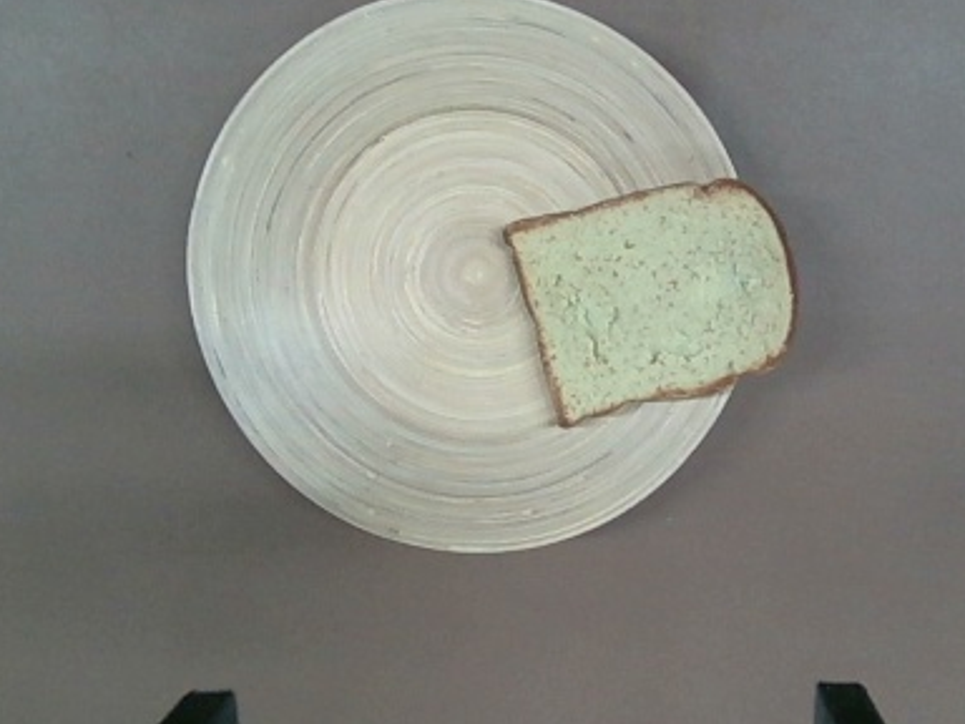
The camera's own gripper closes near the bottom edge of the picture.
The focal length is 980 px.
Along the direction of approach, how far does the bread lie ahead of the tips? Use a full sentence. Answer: In the gripper's forward direction, the gap from the tips to the bread measures 35.1cm.
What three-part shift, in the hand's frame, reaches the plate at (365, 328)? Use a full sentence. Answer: Your fingertips get to the plate if you move the hand 11.9cm left, 3.4cm up and 39.0cm forward.
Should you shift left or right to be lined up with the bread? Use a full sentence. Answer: To line up with the bread, the gripper must shift right.
